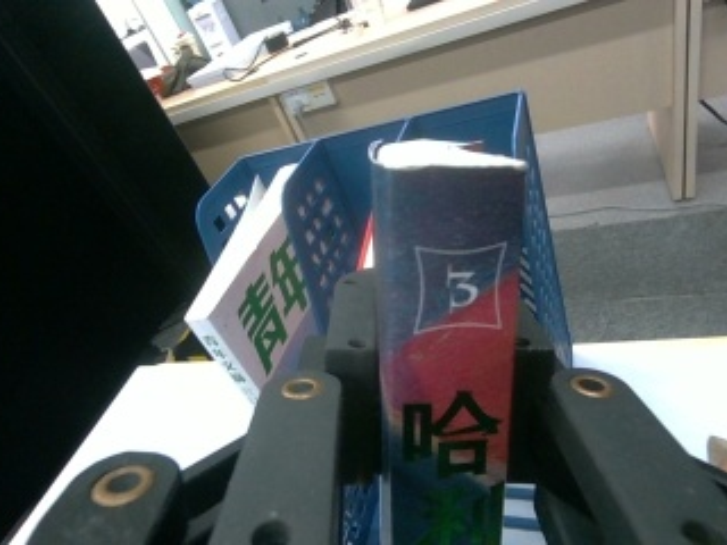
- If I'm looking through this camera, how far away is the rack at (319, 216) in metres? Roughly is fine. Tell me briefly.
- About 0.4 metres.
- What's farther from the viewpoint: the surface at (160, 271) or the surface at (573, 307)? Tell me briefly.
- The surface at (160, 271), by depth.
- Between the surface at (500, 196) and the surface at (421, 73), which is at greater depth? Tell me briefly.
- I think the surface at (421, 73).
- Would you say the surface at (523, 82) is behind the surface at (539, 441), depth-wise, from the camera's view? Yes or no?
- yes
